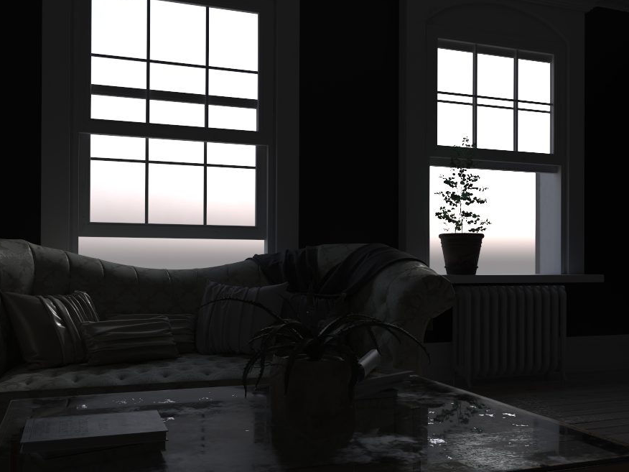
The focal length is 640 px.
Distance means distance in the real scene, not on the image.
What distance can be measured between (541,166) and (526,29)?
1225mm

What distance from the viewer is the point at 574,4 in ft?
19.3

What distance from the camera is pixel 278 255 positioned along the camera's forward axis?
14.3 feet

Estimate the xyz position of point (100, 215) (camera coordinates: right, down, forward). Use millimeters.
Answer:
(-1518, -142, 4499)

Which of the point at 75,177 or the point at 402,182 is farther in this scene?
the point at 402,182

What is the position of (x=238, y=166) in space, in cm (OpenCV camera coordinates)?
(-58, -53, 486)

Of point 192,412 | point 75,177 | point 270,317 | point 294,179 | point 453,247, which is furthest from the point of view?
point 453,247

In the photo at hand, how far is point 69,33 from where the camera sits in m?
4.37

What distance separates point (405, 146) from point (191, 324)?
95.4 inches

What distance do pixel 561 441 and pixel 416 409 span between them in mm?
448

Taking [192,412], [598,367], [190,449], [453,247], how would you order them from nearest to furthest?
1. [190,449]
2. [192,412]
3. [453,247]
4. [598,367]

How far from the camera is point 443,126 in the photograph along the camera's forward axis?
547 cm

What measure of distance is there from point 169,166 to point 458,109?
2510 mm

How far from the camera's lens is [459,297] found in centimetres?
524

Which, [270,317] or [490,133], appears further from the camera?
[490,133]

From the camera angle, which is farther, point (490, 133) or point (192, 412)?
point (490, 133)

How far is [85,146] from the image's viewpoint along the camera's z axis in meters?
4.46

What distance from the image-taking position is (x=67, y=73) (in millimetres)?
4357

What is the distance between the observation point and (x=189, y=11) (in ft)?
15.5

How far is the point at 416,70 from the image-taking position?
533 centimetres

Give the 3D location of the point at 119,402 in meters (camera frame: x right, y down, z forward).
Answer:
(-0.60, 0.51, 1.93)

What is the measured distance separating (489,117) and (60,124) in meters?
3.52

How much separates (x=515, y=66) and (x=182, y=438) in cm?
512
